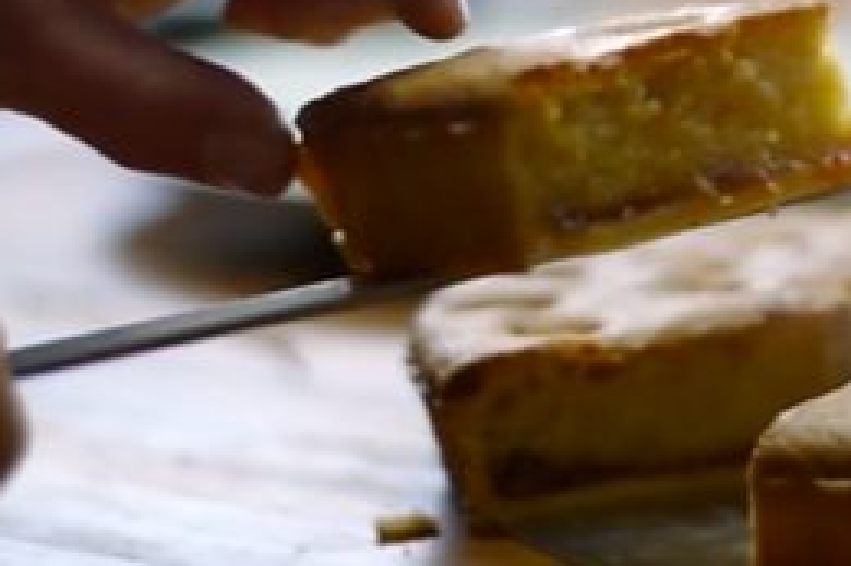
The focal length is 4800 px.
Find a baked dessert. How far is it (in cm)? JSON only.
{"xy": [587, 142], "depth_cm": 89.5}
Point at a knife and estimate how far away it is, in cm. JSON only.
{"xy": [214, 322], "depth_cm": 87.4}
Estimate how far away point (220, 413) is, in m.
1.049
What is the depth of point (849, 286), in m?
1.006
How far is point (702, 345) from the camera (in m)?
0.978
